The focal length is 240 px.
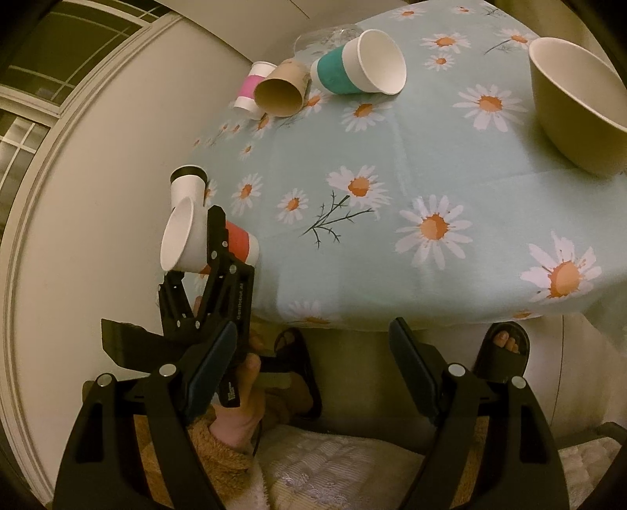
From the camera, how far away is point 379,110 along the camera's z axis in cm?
20.3

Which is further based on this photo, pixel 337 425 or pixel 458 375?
pixel 337 425

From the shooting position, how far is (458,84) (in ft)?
0.49

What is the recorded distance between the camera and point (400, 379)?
1.640ft

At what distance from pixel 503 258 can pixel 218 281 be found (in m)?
0.21

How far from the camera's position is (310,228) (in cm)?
21.9

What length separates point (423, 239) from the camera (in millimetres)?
153

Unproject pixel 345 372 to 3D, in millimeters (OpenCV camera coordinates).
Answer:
(93, 299, 595)

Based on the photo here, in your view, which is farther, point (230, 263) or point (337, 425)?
point (337, 425)

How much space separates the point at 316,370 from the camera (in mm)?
651

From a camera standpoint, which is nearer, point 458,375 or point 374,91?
point 458,375

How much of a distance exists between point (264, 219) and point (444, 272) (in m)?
0.20

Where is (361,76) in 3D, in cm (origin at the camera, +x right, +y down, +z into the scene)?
(4.6, -16.9, 16.9)

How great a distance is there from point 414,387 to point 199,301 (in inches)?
12.24

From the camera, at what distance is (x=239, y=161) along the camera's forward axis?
35.3 cm

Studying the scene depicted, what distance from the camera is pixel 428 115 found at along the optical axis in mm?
167

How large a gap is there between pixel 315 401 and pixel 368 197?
615 millimetres
